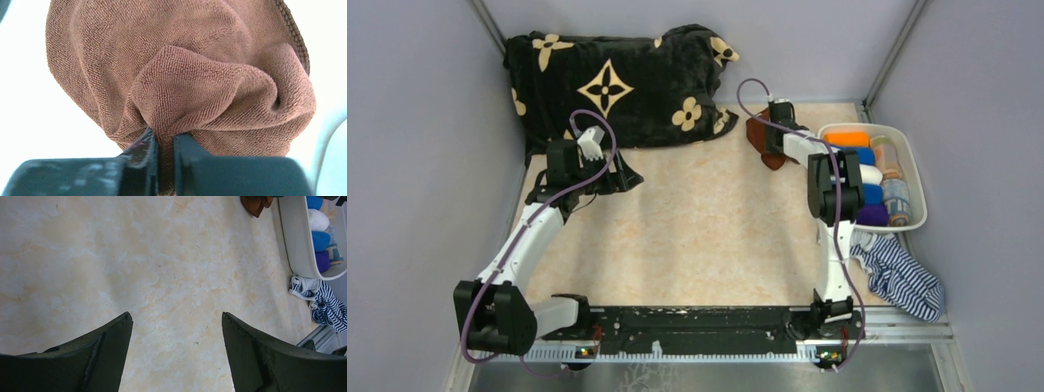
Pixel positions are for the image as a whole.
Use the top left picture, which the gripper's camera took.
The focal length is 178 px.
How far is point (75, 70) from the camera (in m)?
0.13
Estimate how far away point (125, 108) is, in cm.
12.3
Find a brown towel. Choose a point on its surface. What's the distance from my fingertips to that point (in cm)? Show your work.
Where the fingertips would meet: pixel (168, 123), depth ≈ 14.9 cm
Brown towel: pixel (184, 74), depth ≈ 11.1 cm
Forward = object depth − fingertip depth = 11.1 − 14.9 = -3.8 cm
Right of the fingertips ≈ 1.1 cm
Down from the fingertips ≈ -3.6 cm
Distance = √(forward² + right² + down²) = √((-3.8)² + 1.1² + (-3.6)²) = 5.3 cm
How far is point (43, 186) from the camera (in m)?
0.03
